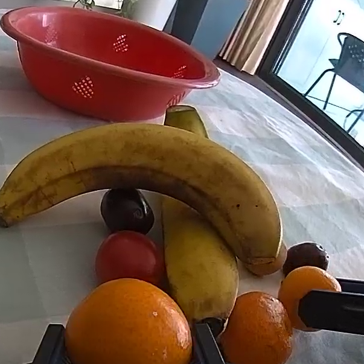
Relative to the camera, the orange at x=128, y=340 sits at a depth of 9.4 cm.
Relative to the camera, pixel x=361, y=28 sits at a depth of 252.6 cm.
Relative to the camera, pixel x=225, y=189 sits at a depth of 16.8 cm.
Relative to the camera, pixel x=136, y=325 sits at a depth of 9.6 cm.
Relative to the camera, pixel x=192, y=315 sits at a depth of 13.7 cm.
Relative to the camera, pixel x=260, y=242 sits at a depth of 16.2 cm.
